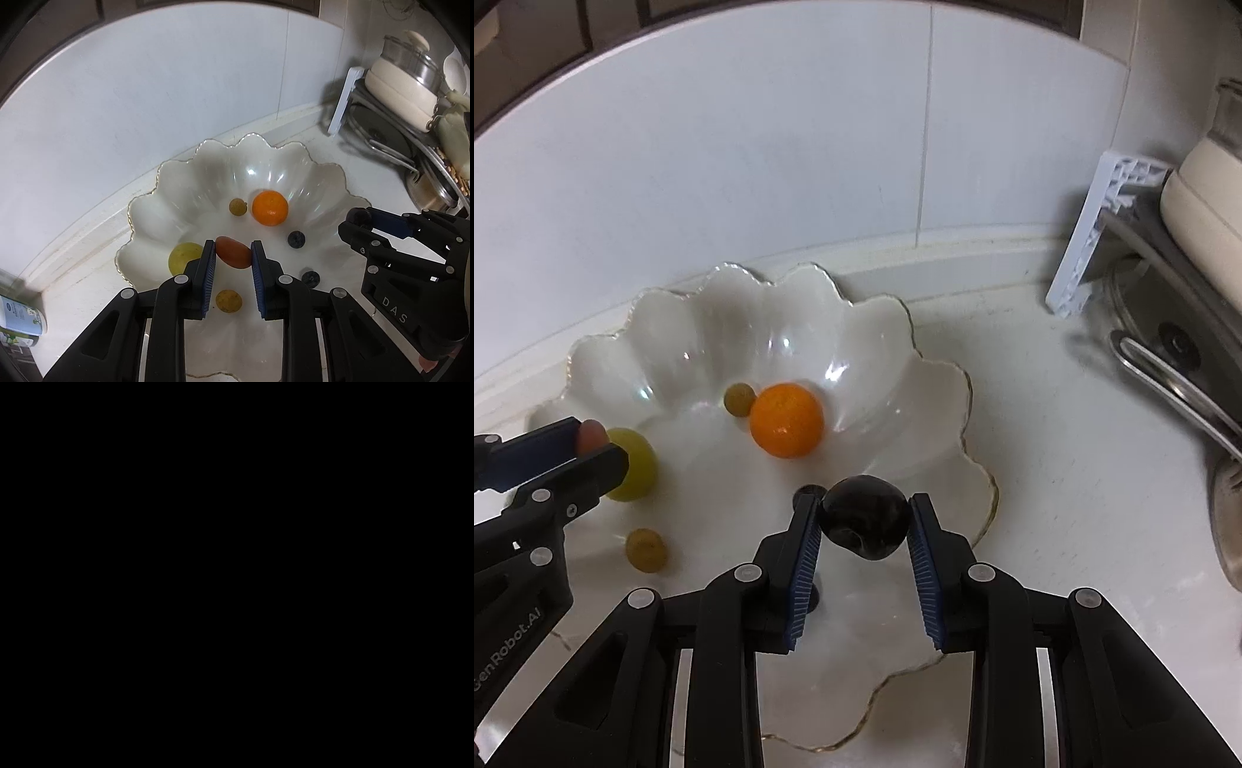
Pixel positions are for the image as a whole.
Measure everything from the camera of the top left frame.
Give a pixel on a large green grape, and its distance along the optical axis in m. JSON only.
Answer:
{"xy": [183, 257], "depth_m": 0.166}

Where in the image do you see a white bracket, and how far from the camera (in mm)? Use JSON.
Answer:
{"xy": [343, 99], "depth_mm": 246}

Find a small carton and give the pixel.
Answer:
(20, 317)

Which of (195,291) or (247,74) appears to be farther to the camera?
(247,74)

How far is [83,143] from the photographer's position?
12.9cm

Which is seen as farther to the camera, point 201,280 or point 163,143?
point 163,143

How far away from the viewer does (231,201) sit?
9.04 inches

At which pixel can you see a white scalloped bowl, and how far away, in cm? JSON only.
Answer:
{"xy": [153, 200], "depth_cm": 19.5}

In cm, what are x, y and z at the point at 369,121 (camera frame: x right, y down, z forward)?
(34.9, -19.8, 33.6)

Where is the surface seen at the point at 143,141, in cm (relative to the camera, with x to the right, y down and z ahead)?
(-10.1, -6.5, 17.9)

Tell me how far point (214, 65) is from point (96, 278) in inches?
12.77

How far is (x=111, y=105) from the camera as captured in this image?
12.5cm

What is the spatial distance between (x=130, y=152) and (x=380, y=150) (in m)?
0.378

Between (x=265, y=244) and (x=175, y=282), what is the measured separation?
6.29 inches

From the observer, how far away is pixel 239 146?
23.4 centimetres

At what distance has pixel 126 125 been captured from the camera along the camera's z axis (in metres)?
0.151

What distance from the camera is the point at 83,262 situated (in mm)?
204

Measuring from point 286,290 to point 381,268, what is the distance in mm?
60

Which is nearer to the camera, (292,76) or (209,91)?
(209,91)

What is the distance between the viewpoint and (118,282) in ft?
0.639

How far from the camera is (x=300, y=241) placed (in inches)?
8.10

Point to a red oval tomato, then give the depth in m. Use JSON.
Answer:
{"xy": [233, 252], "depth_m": 0.111}
